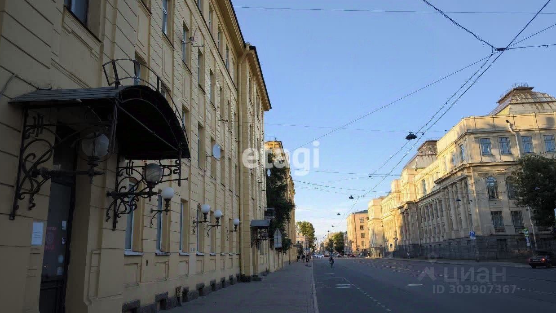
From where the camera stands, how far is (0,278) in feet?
16.6

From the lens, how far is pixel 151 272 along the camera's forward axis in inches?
450

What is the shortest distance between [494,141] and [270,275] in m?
41.1

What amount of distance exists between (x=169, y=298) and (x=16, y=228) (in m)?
7.77

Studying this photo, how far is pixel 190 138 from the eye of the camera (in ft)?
50.8

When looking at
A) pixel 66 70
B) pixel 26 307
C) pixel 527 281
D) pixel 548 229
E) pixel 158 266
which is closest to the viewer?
pixel 26 307

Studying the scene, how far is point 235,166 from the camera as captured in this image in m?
26.3

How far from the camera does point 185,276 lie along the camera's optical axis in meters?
14.2

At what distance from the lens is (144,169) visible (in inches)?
358

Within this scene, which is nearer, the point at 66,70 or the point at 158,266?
the point at 66,70

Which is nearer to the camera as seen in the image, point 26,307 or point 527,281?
point 26,307

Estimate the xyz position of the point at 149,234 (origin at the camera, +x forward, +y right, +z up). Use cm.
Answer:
(1137, -349, -211)

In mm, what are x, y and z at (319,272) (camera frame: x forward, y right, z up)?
(37392, 3715, -10413)

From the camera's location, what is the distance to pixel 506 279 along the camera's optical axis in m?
21.3

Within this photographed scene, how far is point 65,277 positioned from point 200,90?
38.0 feet

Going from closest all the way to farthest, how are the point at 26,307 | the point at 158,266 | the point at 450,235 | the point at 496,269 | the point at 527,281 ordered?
the point at 26,307 → the point at 158,266 → the point at 527,281 → the point at 496,269 → the point at 450,235

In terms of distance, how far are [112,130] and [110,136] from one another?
0.10 metres

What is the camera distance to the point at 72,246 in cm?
742

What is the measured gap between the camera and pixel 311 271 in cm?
3886

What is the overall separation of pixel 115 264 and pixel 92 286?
0.76 m

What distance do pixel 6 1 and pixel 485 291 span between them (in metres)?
16.7

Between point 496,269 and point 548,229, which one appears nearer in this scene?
point 496,269

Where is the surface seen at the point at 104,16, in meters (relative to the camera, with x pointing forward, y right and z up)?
(8.46, -3.49, 2.82)
